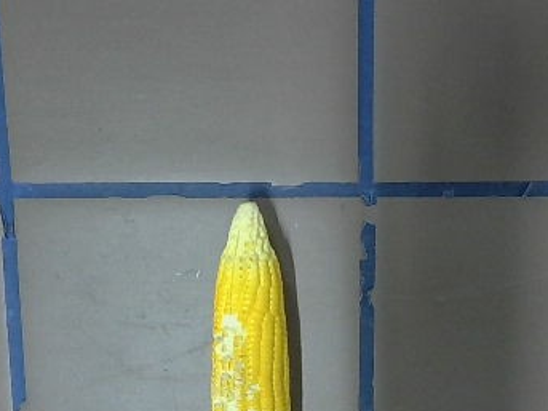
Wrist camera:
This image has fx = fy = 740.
Using depth, how far is pixel (x=93, y=27) from pixel (x=88, y=314)? Answer: 7.4 in
Using depth, how far is pixel (x=435, y=5) from pixel (x=63, y=55)? Answer: 9.3 in
Using depth, how far is pixel (x=232, y=285) from pixel (x=275, y=10)? Answer: 6.8 in
